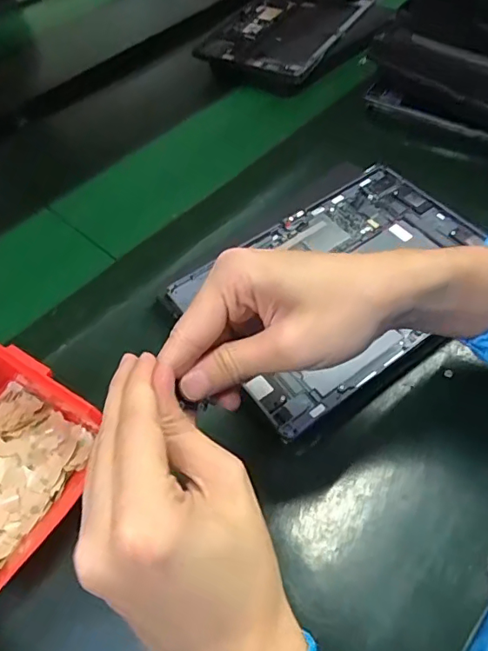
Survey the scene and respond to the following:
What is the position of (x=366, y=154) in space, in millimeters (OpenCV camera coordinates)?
(143, -200, 572)

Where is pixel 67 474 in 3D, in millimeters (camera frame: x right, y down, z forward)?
(-123, 103, 356)

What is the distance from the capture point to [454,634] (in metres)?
0.295

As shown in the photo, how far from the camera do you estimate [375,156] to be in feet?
1.881

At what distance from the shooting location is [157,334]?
0.442 metres

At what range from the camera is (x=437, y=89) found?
51.8 cm

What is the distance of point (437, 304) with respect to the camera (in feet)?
0.875

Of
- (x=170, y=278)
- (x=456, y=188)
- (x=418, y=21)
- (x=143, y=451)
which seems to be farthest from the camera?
(x=456, y=188)

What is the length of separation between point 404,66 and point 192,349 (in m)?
0.449

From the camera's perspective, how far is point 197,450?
0.231 metres

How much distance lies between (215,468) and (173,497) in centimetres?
3.7

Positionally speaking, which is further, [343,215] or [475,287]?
[343,215]

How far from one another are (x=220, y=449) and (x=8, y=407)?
0.221 metres

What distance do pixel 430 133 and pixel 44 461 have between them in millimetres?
493

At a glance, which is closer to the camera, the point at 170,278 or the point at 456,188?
the point at 170,278

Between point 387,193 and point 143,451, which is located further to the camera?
point 387,193

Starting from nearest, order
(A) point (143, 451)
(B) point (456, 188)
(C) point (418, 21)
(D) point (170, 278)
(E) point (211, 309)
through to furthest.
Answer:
(A) point (143, 451)
(E) point (211, 309)
(D) point (170, 278)
(C) point (418, 21)
(B) point (456, 188)

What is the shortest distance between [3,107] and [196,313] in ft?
3.492

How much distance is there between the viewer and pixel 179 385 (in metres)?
0.257

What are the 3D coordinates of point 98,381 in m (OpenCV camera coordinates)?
(-0.124, 0.047, 0.434)

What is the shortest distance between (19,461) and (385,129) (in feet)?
1.611

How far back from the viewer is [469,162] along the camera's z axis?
1.724 feet

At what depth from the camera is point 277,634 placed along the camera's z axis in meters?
0.212
